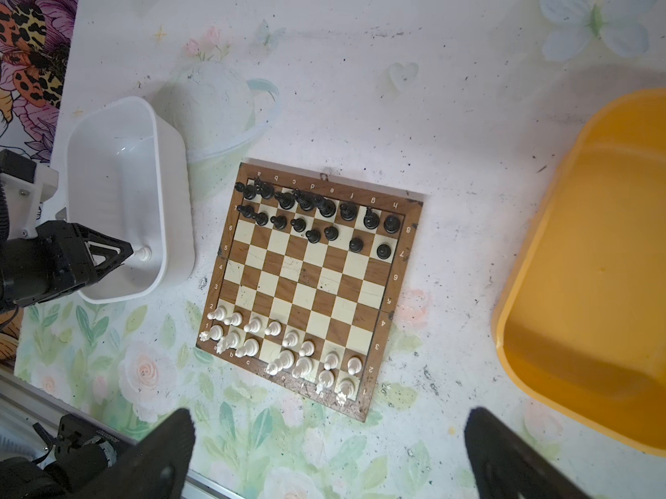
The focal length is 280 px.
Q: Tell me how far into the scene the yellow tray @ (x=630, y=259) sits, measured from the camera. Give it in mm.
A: about 266mm
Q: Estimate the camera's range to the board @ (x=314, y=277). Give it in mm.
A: about 334mm
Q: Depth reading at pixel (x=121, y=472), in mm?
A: about 62mm
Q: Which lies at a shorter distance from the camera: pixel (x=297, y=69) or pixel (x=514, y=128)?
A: pixel (x=514, y=128)
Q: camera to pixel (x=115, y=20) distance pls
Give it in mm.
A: about 479mm
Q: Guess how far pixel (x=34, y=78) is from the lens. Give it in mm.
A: about 518mm
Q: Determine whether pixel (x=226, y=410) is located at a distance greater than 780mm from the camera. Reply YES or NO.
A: NO
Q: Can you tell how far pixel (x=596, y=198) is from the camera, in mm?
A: about 277mm
